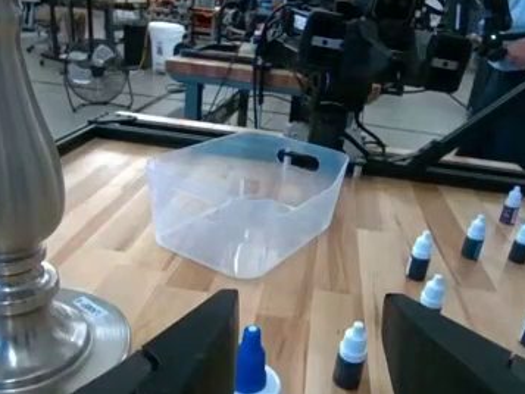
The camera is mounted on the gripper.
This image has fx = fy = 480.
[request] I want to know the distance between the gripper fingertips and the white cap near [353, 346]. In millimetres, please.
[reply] 214
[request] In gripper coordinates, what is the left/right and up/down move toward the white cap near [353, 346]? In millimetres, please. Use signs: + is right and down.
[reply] (39, 120)
